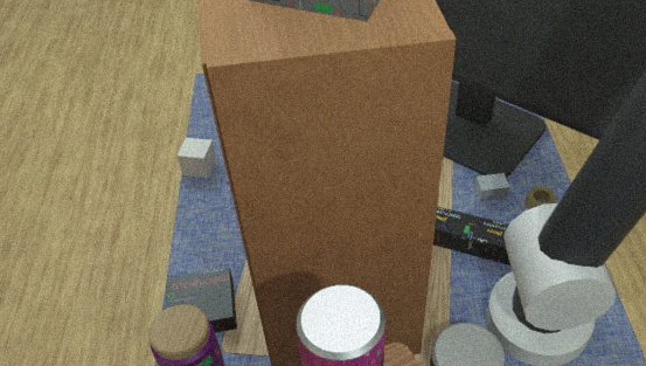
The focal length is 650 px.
**Question:** Find the real distance, not the image one, between the block near 492,187 and the box near 206,296.
**Answer:** 43.0 cm.

**Question:** Judging from the image, how far is the point at 462,359 from the can near 466,360?
**Answer:** 0.5 cm.

**Question:** Depth reading at the point at 474,119?
**Answer:** 104.7 cm.

**Question:** Please estimate how far the point at 331,337 lies from the point at 474,119.
**Answer:** 66.6 cm.

